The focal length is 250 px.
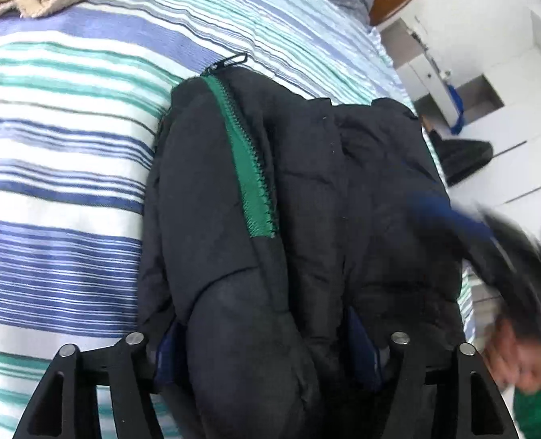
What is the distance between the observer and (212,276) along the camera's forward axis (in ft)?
0.285

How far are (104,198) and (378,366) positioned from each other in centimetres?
15.0

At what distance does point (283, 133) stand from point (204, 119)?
4.2 cm

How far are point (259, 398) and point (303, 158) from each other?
0.106 metres

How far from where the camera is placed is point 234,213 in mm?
96

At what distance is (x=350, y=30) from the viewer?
735mm

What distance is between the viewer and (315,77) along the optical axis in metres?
0.355

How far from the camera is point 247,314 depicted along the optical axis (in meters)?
0.081

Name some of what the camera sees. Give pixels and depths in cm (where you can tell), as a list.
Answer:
- green zipper strip (251, 168): 10.4 cm
- striped bed (44, 160)
- black puffer jacket (305, 216): 11.4 cm

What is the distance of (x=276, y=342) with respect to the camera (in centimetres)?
8.0

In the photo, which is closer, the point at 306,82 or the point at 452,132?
the point at 306,82

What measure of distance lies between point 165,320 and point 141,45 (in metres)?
0.216

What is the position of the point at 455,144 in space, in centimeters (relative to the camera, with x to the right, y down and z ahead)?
(149.3, -60.8, 152.5)

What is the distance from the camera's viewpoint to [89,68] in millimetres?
121

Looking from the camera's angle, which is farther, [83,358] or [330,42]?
[330,42]

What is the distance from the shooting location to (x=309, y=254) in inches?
4.34

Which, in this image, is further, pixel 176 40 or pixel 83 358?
pixel 176 40

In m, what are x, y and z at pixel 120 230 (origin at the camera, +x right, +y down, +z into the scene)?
(-0.082, 0.006, 0.118)
